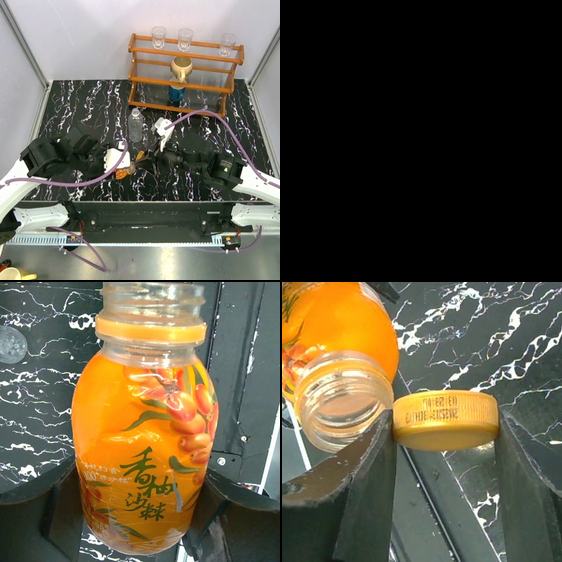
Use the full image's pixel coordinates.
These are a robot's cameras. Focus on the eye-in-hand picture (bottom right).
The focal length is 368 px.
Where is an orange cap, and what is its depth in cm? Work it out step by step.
Pixel: (445, 420)
Endpoints: (392, 420), (499, 420)
Apparent size = 499 − 392 = 107 px
Physical size ≈ 3.8 cm
Depth = focal length × physical size / apparent size = 368 × 3.8 / 107 = 13.1 cm
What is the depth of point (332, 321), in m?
0.158
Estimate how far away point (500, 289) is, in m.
0.535
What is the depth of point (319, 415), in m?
0.144
